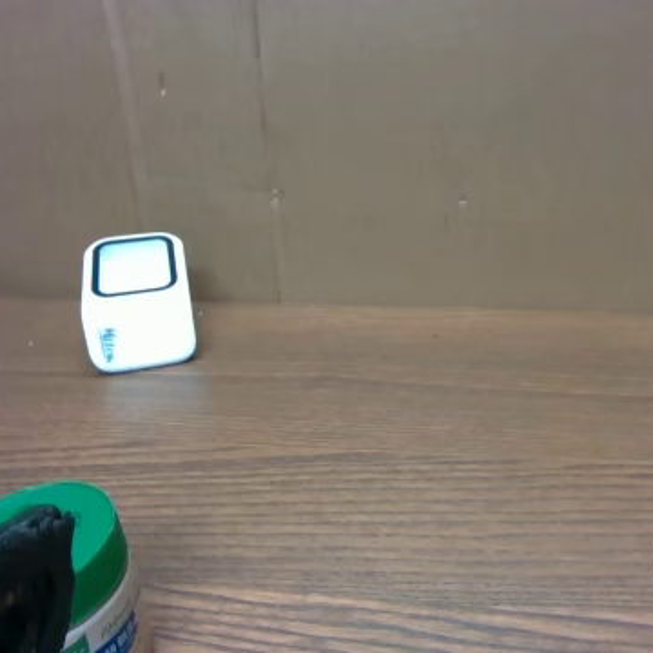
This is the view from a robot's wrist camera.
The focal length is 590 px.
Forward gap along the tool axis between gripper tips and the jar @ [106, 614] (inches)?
3.5 in forward.
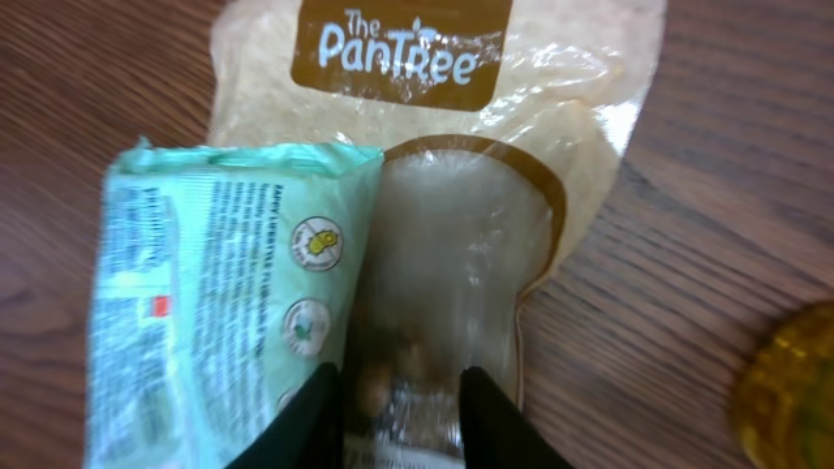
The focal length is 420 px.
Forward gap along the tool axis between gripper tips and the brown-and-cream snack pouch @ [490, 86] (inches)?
2.7 in forward.
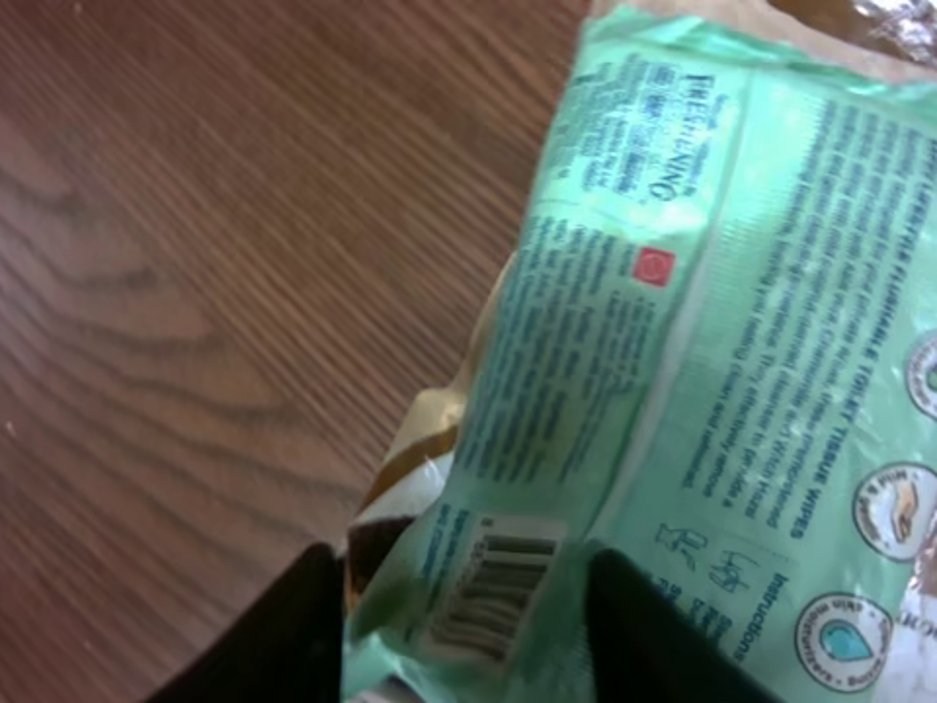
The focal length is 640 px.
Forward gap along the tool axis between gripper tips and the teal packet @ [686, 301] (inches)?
0.8 in forward.
